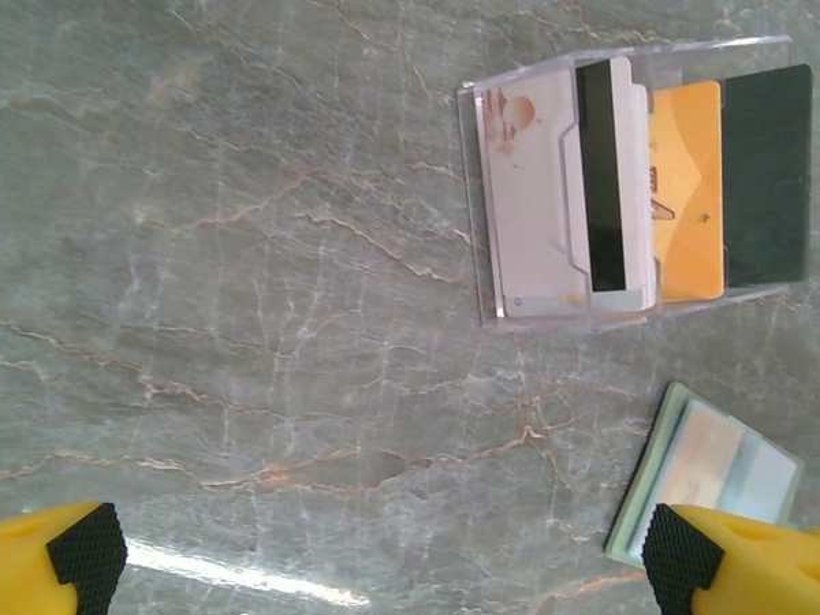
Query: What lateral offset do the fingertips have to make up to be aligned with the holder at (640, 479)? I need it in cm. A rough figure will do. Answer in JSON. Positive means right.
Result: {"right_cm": 14}
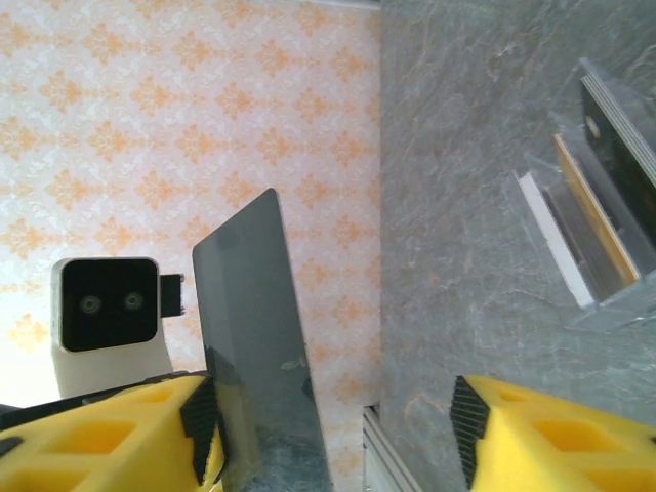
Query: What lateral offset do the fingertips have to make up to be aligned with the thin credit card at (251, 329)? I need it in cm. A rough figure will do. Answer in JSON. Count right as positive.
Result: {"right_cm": -2}
